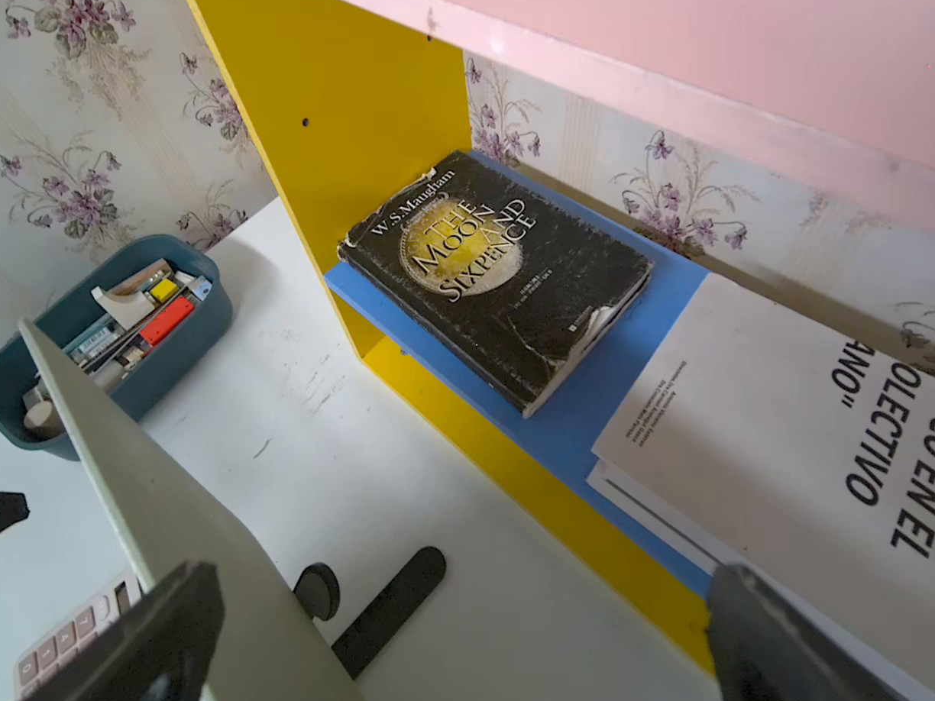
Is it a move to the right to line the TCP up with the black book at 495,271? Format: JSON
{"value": true}
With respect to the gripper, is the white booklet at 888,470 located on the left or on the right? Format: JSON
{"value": "right"}
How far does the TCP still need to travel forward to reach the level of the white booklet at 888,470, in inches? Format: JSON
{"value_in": 5.7}
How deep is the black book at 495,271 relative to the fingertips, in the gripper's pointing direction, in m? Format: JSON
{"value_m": 0.313}
